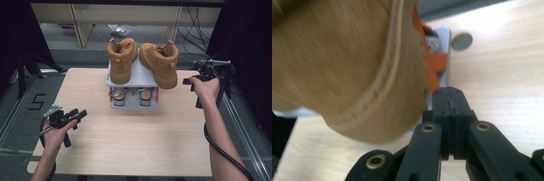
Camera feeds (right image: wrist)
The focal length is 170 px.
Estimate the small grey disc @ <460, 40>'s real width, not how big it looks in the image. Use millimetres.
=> ~49 millimetres
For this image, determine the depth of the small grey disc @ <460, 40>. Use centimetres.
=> ~36.3 centimetres
